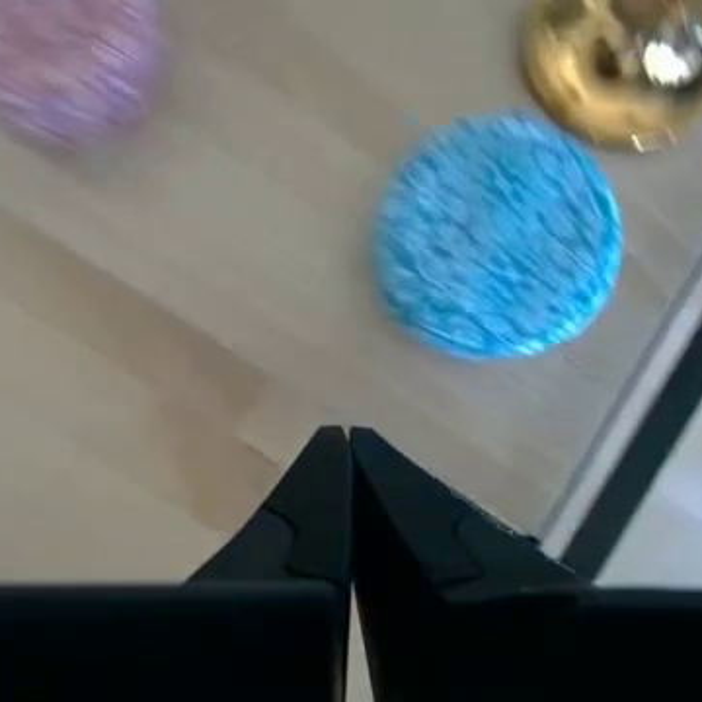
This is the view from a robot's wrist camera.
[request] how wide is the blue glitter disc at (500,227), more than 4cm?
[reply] yes
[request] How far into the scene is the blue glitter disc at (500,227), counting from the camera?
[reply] about 16.2cm
